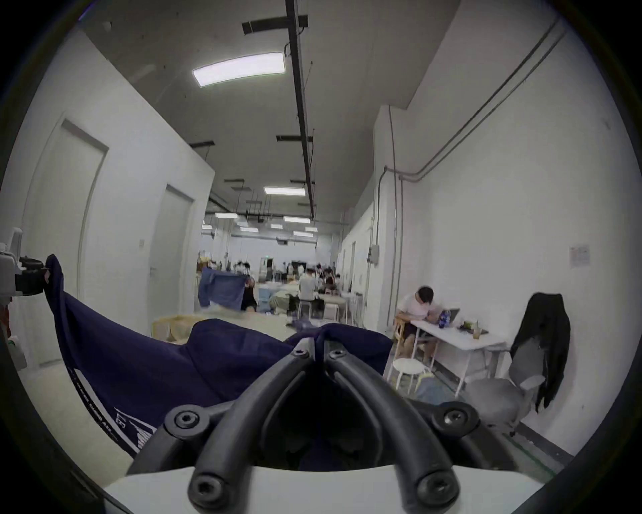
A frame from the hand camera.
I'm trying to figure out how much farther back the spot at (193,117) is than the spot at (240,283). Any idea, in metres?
Looks like 1.44 meters.
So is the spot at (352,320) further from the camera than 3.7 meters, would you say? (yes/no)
Yes.
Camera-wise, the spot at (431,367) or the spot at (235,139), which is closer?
The spot at (431,367) is nearer the lens.
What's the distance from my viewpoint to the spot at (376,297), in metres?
I'd say 3.48 meters.
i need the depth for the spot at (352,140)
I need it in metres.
Roughly 5.06 meters.
